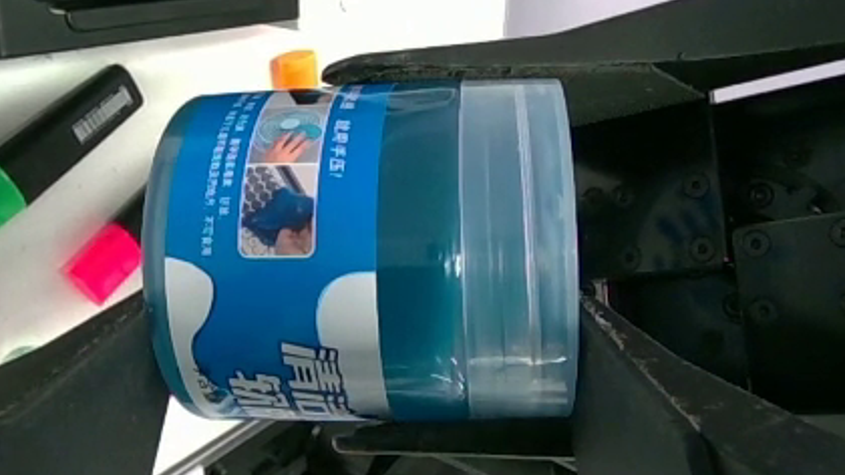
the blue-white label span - 6 cm
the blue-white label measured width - 3 cm
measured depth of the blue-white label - 12 cm
